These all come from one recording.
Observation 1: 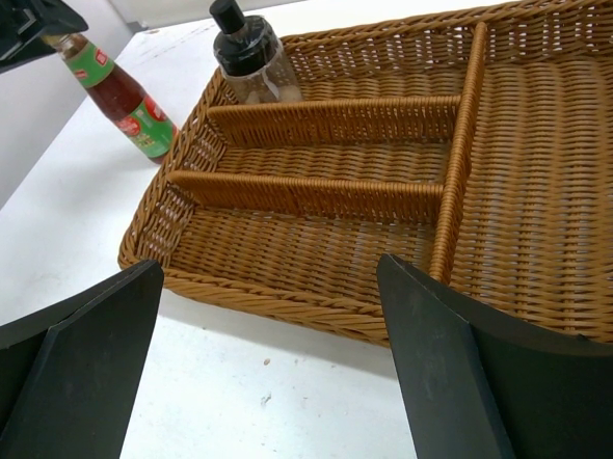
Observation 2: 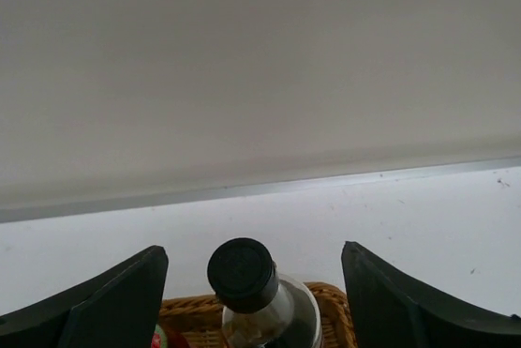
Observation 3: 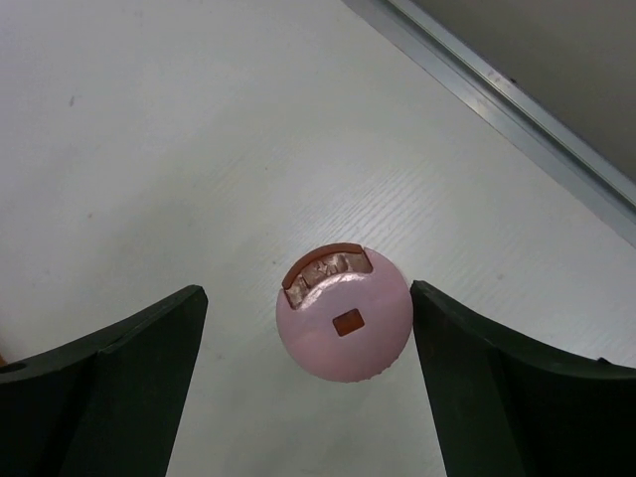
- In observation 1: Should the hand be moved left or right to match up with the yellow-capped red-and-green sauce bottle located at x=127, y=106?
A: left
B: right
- A: left
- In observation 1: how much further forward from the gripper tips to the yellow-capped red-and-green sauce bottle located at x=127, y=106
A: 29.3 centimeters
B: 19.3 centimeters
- A: 29.3 centimeters
